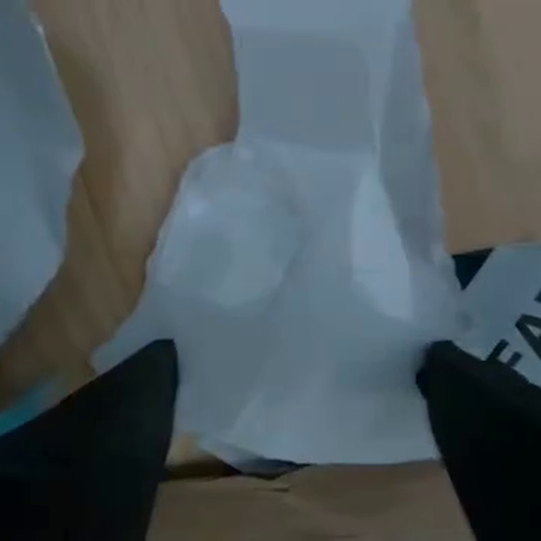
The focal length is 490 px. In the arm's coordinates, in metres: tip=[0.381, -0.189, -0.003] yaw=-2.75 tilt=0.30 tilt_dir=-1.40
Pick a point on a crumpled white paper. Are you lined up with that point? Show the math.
Crumpled white paper: at (302, 257)
Where the gripper would land: (290, 354)
Gap right in the image: about 0.003 m
Gap up in the image: about 0.023 m
Image right, in the arm's axes = (cos(yaw), sin(yaw)) = (cos(-2.75), sin(-2.75)) = (-0.924, -0.382)
Image up, in the arm's axes = (-sin(yaw), cos(yaw)) = (0.382, -0.924)
Move = gap right * image right + gap up * image up = 0.003 * (-0.924, -0.382) + 0.023 * (0.382, -0.924) = (0.006, -0.022) m
New position = tip + move = (0.381, -0.189) + (0.006, -0.022) = (0.387, -0.211) m
Distance to move = sqrt(0.006^2 + (-0.022)^2) = 0.023 m
Lined up (within 0.02 m)? 0.023 >= 0.02, so no
